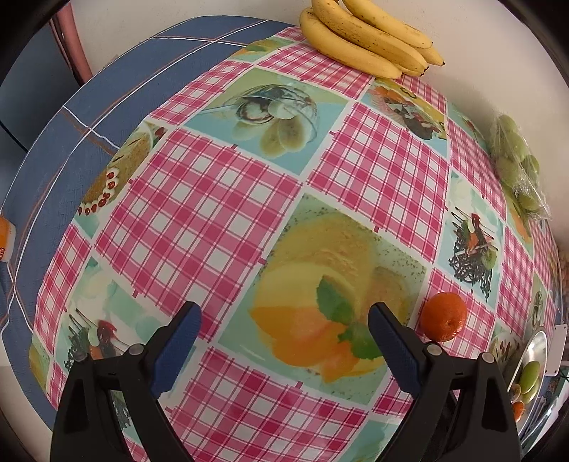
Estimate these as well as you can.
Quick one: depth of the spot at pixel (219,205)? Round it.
14 cm
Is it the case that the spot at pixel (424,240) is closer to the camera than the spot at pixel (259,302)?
no
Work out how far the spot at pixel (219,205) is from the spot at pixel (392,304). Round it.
14 cm
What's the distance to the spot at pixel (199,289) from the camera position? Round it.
13 cm
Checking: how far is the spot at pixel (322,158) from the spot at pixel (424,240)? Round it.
11 cm
